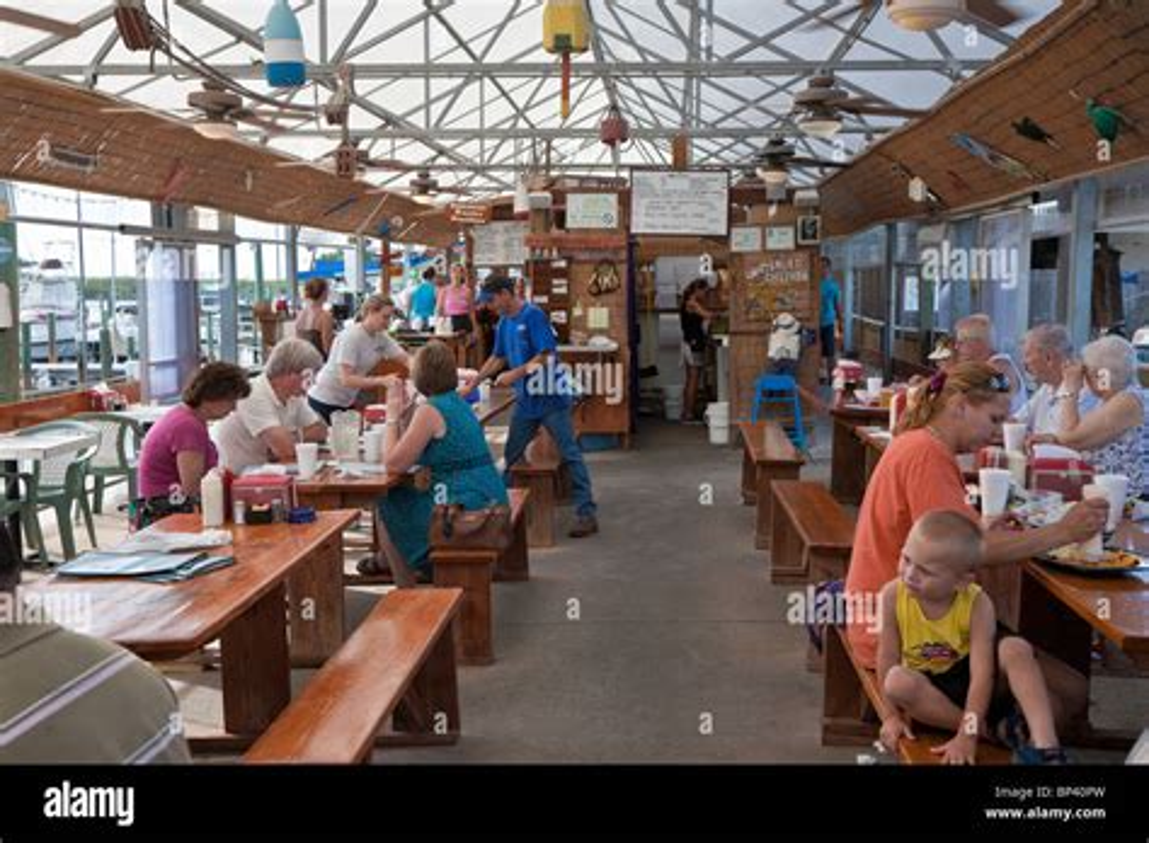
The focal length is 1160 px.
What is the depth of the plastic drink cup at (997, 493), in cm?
403.9
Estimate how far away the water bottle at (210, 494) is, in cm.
441.8
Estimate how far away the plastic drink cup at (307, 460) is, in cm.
536.7
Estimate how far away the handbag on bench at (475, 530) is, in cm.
545.3
